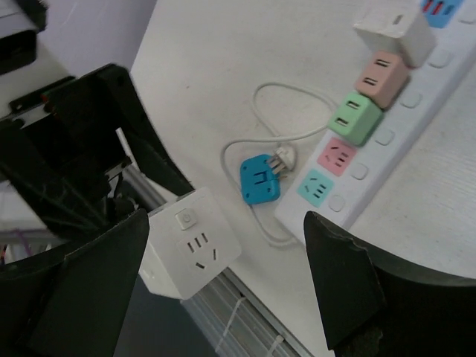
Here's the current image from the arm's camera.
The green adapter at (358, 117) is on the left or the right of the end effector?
right

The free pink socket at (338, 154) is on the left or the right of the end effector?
right

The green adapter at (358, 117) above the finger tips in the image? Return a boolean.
true

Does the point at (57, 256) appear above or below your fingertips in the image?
below

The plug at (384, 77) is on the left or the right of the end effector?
right

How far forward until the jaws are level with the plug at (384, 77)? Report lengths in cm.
15.1 centimetres

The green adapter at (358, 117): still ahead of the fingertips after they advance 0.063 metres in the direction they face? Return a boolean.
true

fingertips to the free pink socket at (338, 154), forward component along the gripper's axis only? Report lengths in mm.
145 millimetres

